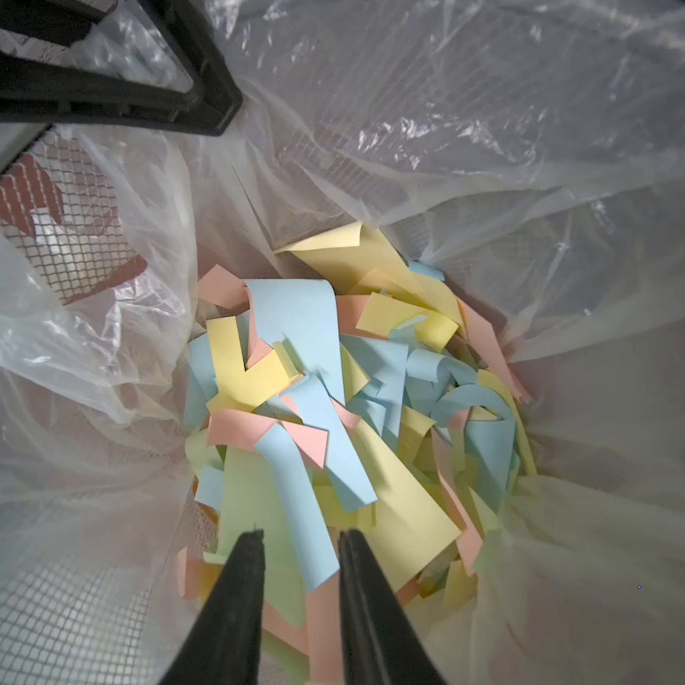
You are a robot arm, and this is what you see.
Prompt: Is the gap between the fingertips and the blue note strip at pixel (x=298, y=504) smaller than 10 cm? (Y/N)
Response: Y

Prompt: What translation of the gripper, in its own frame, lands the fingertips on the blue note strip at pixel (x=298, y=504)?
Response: 0.3 cm left, 4.7 cm down, 5.6 cm forward

